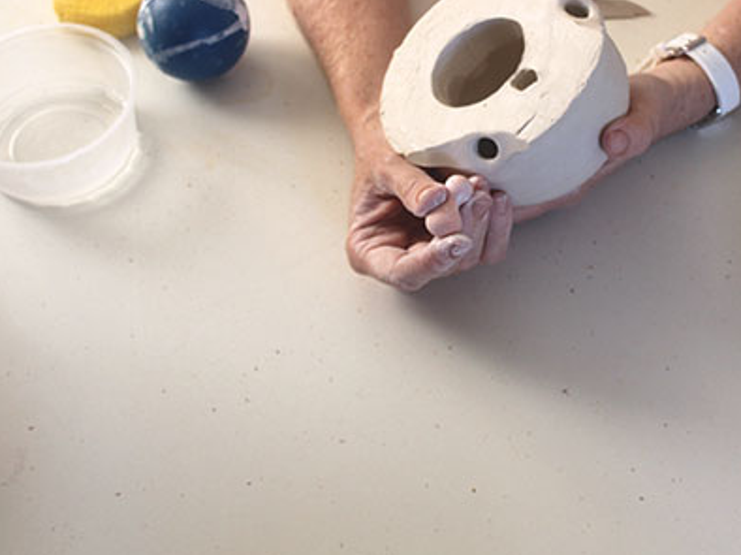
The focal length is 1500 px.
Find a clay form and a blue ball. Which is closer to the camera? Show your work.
Clay form: pixel (508, 83), depth ≈ 88.9 cm
Blue ball: pixel (194, 25), depth ≈ 99.5 cm
Compare the depths: 88.9 < 99.5
Answer: clay form
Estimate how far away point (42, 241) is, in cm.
97.1
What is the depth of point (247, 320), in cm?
94.0
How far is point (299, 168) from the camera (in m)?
1.006
